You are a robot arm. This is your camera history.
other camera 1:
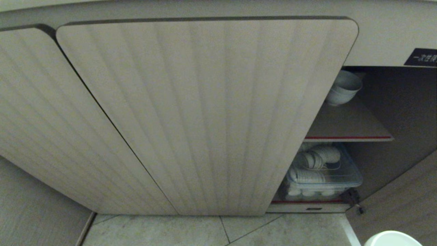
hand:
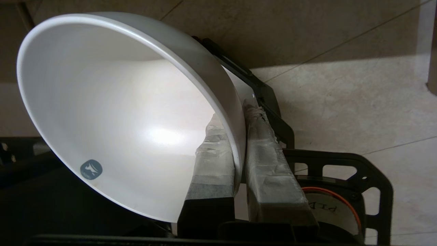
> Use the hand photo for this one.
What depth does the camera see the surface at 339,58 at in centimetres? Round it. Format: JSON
{"value_cm": 58}
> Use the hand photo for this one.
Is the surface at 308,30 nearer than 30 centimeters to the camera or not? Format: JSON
{"value": false}
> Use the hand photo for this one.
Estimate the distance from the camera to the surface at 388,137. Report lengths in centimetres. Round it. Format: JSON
{"value_cm": 62}
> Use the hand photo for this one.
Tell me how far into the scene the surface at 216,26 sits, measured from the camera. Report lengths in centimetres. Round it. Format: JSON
{"value_cm": 66}
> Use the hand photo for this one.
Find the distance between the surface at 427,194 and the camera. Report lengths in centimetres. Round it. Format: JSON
{"value_cm": 65}
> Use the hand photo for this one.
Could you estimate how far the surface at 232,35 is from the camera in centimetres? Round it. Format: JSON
{"value_cm": 65}
